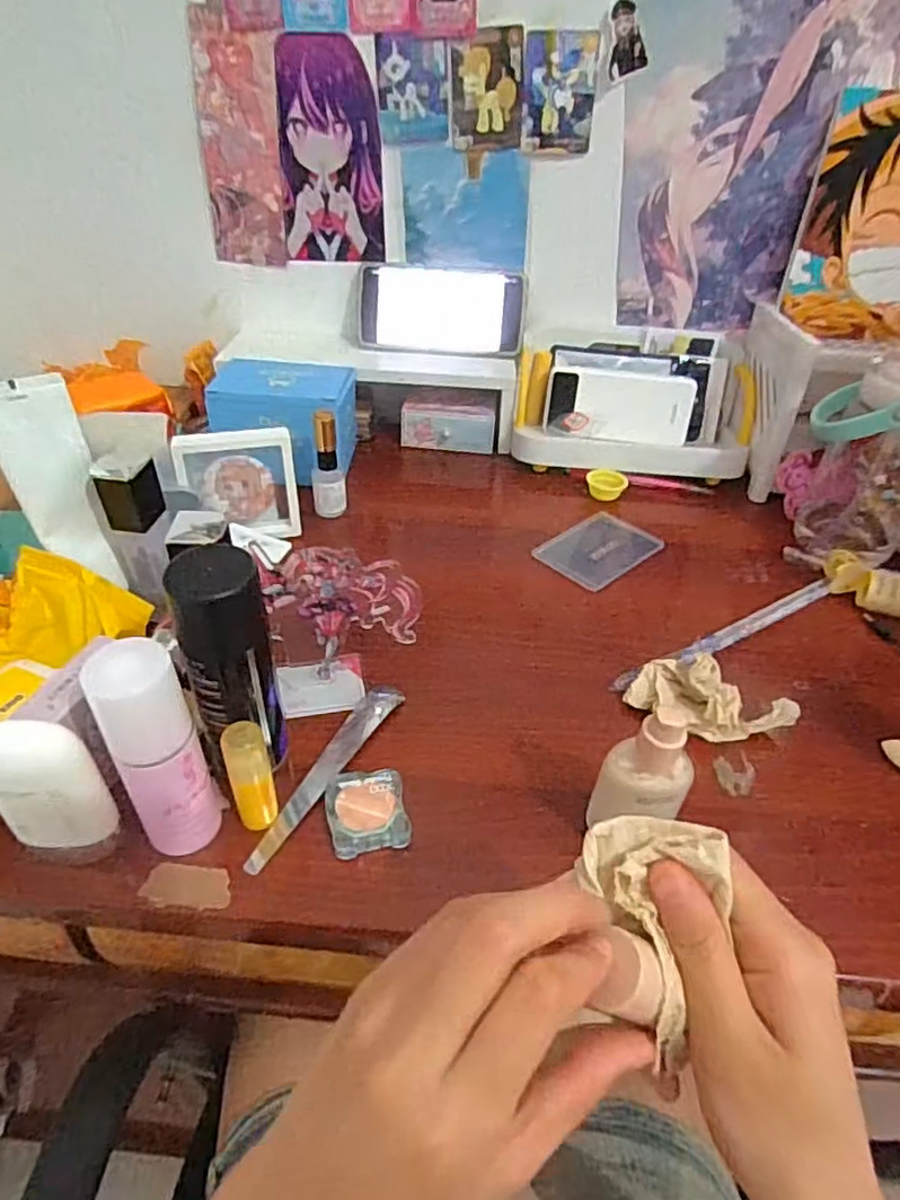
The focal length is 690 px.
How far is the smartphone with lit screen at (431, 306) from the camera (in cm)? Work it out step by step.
Edge pixels: (358, 309), (522, 318)
True size ~ 16.6 cm
Apparent size = sqrt((522 - 358)**2 + (318 - 309)**2) = 164 px
Distance from the camera = focal length * true size / apparent size = 690 * 16.6 / 164 = 69.8 cm
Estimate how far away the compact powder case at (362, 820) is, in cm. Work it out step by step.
Edge pixels: (354, 773), (371, 853)
True size ~ 4.6 cm
Apparent size = sqrt((371 - 354)**2 + (853 - 773)**2) = 82 px
Distance from the camera = focal length * true size / apparent size = 690 * 4.6 / 82 = 38.7 cm
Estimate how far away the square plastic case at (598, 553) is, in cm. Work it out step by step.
Edge pixels: (532, 555), (663, 544)
True size ~ 11.2 cm
Apparent size = sqrt((663 - 532)**2 + (555 - 544)**2) = 131 px
Distance from the camera = focal length * true size / apparent size = 690 * 11.2 / 131 = 59.0 cm
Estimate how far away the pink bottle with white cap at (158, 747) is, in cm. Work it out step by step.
Edge pixels: (111, 641), (202, 850)
True size ~ 10.9 cm
Apparent size = sqrt((202 - 111)**2 + (850 - 641)**2) = 228 px
Distance from the camera = focal length * true size / apparent size = 690 * 10.9 / 228 = 33.0 cm
